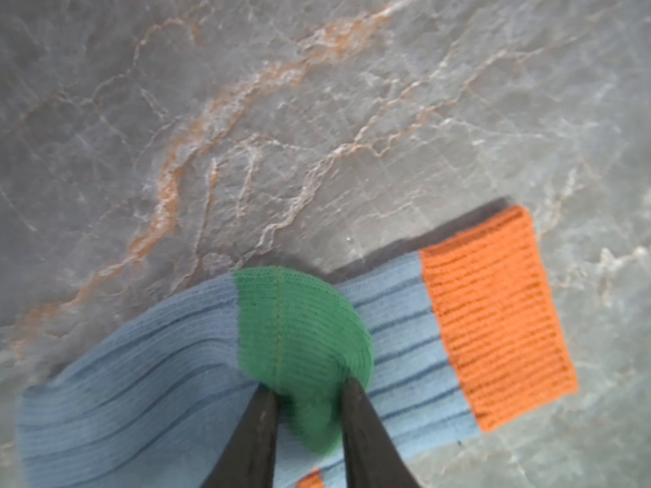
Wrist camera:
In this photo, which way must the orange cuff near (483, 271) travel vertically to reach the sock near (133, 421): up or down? down
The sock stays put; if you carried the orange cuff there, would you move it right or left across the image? left
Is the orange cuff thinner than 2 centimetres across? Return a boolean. false
